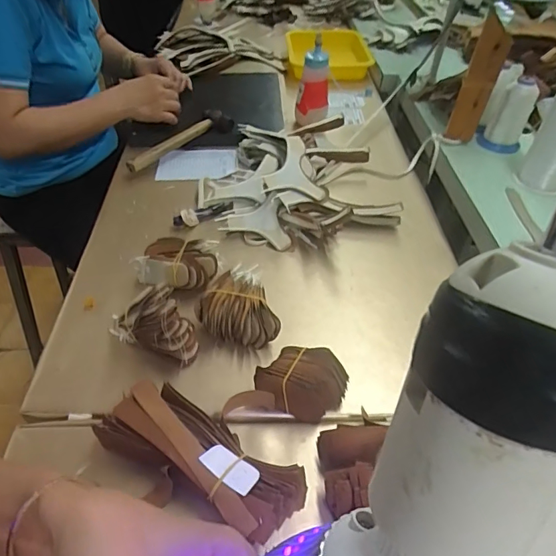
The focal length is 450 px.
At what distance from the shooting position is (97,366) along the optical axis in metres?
0.490

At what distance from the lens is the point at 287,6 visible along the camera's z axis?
136.2cm

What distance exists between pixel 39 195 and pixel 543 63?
1035 mm

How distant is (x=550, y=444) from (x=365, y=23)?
4.645 ft

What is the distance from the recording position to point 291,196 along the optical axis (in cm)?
67.4

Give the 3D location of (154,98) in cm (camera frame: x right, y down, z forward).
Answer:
(-22.1, -31.7, 80.5)

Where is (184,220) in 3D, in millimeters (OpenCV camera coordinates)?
(-140, -84, 666)

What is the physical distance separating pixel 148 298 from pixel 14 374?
104.7 centimetres

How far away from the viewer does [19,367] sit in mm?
1270

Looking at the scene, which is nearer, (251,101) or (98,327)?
(98,327)

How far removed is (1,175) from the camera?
0.850 metres

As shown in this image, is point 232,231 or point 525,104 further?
point 525,104

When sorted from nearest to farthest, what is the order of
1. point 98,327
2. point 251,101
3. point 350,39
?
1. point 98,327
2. point 251,101
3. point 350,39

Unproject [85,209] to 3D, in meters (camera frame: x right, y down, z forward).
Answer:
(-0.400, -0.141, 0.917)

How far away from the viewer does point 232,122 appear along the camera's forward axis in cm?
85.3

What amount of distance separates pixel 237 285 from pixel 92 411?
0.215m

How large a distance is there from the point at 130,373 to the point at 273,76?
78.8cm

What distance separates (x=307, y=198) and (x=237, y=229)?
0.378 ft

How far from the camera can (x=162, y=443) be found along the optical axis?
1.259ft

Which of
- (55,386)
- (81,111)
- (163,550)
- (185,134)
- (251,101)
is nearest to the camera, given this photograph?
(163,550)

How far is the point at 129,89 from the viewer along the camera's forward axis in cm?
77.6

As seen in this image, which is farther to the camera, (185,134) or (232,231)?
(185,134)

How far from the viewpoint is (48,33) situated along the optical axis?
29.01 inches
